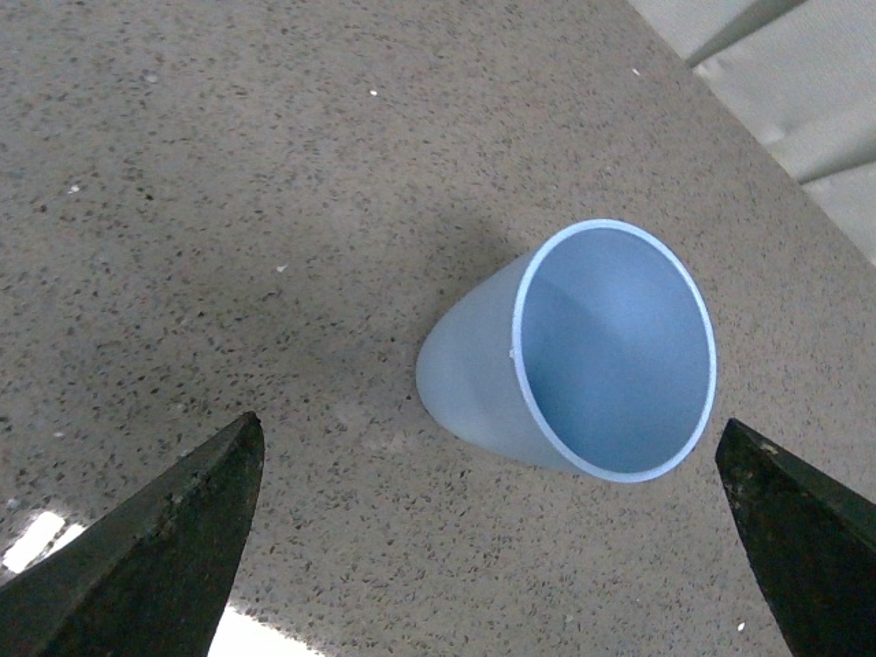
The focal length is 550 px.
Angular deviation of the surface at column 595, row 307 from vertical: 6 degrees
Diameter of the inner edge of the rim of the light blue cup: 0.073m
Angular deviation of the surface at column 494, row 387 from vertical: 7 degrees
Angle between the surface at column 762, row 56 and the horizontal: 86 degrees
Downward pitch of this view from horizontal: 62 degrees
